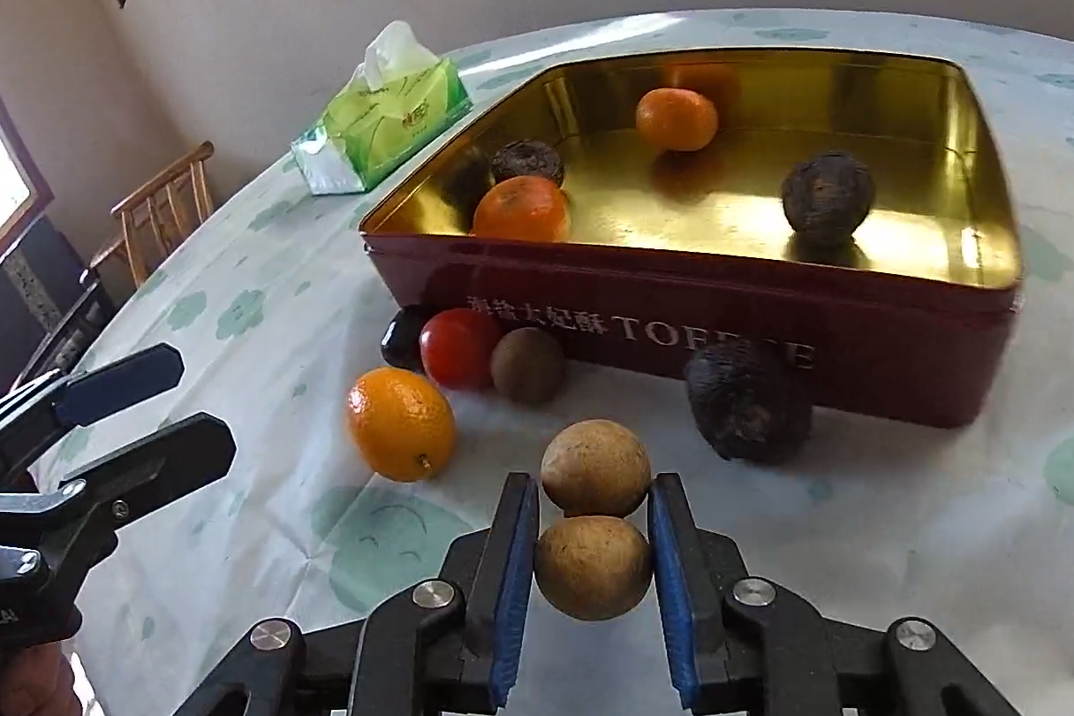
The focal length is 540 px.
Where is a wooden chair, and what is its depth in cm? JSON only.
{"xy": [163, 202], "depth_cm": 99.4}
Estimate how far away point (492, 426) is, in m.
0.181
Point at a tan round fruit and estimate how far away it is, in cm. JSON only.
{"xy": [594, 467], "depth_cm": 11.2}
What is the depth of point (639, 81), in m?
0.283
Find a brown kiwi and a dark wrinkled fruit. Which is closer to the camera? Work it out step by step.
Brown kiwi: at (528, 364), depth ≈ 17.2 cm
Dark wrinkled fruit: at (745, 402), depth ≈ 13.3 cm
Depths: 13.3 < 17.2
Answer: dark wrinkled fruit
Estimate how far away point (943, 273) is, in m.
0.171
